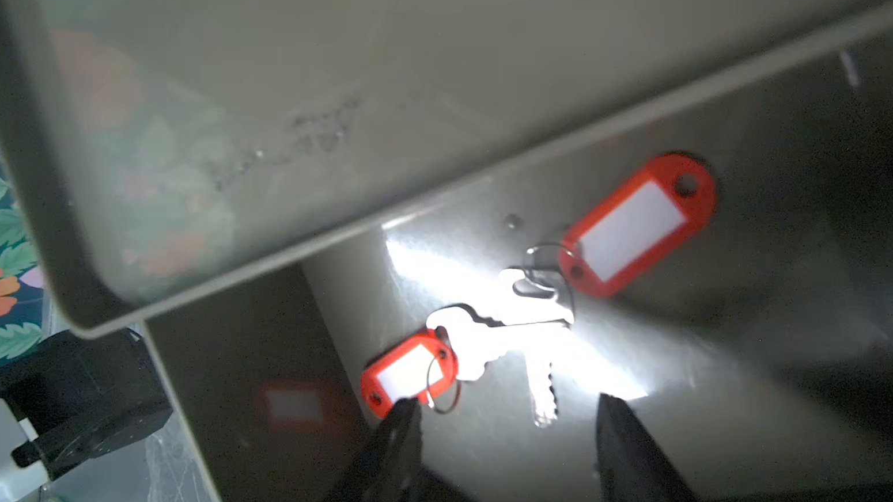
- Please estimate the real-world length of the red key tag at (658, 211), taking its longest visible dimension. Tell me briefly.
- Probably 4.8 cm.
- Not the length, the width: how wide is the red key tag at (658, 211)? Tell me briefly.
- Around 2.2 cm across.
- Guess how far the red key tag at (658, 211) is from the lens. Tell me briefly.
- Somewhere near 10.9 cm.
